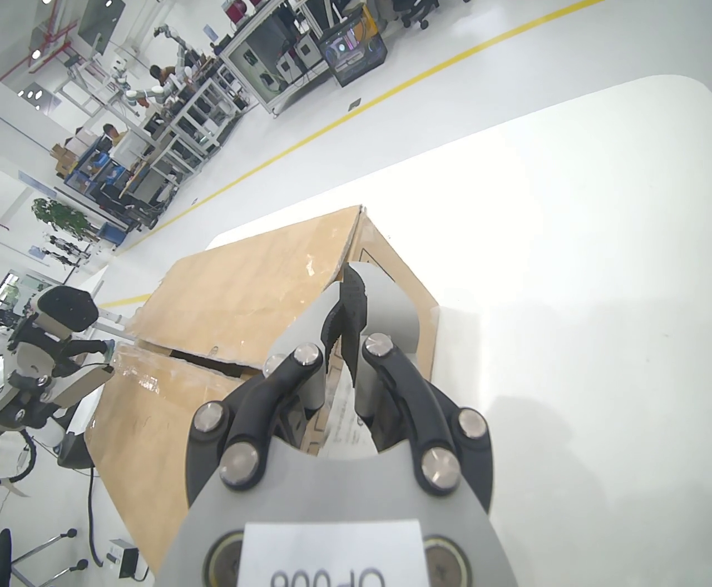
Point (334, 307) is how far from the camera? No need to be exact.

It's about 11 centimetres away.

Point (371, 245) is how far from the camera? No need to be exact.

It's about 19 centimetres away.

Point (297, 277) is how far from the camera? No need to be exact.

It's about 18 centimetres away.

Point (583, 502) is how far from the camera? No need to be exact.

It's about 16 centimetres away.

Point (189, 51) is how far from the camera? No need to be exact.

It's about 419 centimetres away.

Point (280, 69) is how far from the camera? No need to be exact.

It's about 284 centimetres away.

